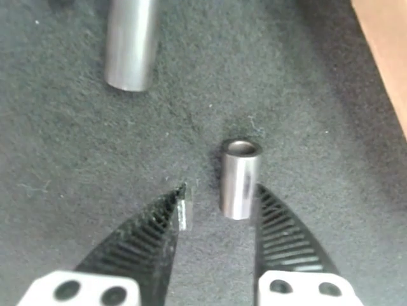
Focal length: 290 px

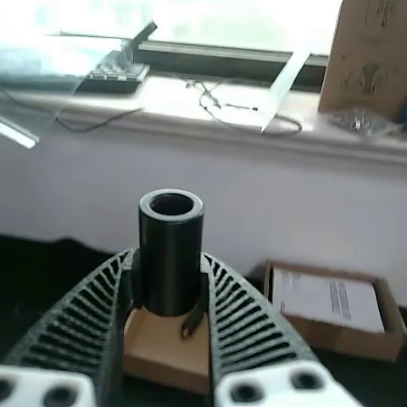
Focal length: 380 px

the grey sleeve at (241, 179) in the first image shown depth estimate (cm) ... 13.3
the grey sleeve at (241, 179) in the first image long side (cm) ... 4.0
